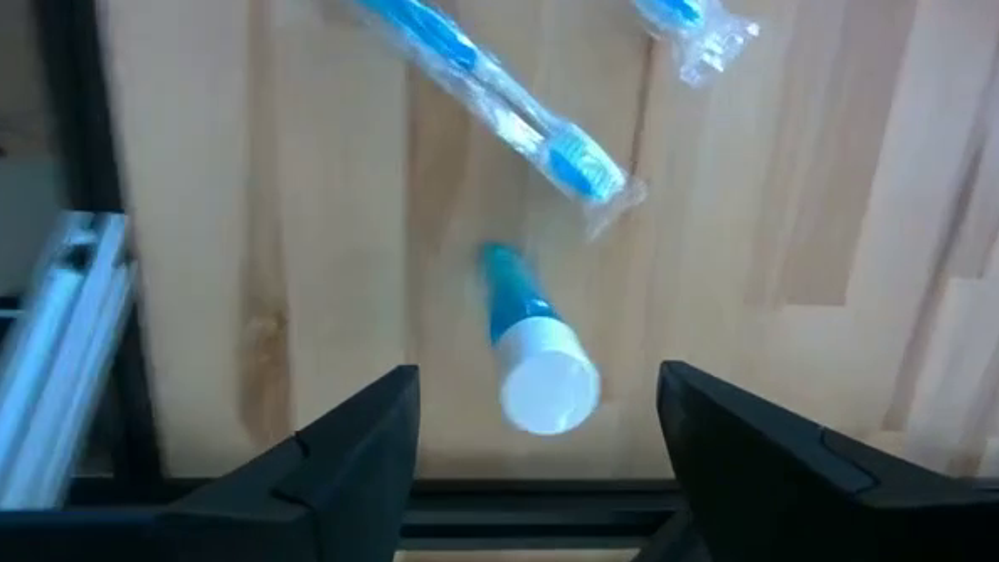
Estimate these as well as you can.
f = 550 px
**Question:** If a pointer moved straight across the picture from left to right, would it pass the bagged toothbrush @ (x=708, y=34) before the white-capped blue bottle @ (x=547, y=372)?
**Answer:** no

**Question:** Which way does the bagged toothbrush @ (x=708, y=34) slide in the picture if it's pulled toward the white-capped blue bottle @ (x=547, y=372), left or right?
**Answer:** left

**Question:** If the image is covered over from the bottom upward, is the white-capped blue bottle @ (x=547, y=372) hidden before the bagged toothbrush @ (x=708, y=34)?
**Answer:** yes

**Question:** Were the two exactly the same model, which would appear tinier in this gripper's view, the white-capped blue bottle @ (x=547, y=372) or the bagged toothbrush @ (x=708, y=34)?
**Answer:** the bagged toothbrush

